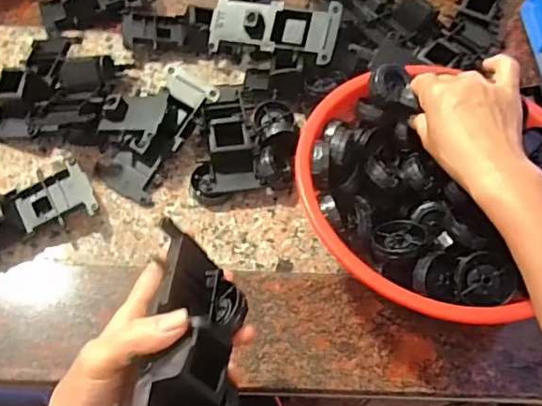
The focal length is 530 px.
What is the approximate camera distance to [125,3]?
26.97 inches

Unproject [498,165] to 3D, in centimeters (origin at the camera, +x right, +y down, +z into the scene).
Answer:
(16.4, -2.7, 39.8)

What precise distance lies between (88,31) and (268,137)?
0.976 ft

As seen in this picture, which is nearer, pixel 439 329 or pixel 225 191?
pixel 439 329

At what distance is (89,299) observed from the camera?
1.629 ft

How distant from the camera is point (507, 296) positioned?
1.466ft

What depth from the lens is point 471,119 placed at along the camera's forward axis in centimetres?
41.9

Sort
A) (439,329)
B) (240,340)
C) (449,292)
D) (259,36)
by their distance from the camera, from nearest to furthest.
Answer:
(240,340) → (449,292) → (439,329) → (259,36)

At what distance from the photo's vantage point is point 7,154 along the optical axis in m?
0.570

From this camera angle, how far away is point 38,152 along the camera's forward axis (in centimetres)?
57.6

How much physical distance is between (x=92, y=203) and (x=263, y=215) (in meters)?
0.175

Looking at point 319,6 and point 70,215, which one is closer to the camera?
point 70,215

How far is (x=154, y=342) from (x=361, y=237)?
24.8 cm

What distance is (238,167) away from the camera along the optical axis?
599 mm

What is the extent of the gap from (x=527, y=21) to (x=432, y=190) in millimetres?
380

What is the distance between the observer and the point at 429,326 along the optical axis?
51.2 centimetres

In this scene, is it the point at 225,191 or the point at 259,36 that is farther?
the point at 259,36

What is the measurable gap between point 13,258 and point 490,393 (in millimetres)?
467

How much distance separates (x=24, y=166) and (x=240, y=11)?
0.307m

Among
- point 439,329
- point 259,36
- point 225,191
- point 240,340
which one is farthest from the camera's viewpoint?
point 259,36

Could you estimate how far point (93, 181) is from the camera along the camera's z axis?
55.6 cm

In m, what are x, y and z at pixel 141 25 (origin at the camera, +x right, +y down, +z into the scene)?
(-0.164, -0.223, 0.674)

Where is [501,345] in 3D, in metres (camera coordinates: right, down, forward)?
(0.216, 0.135, 0.511)
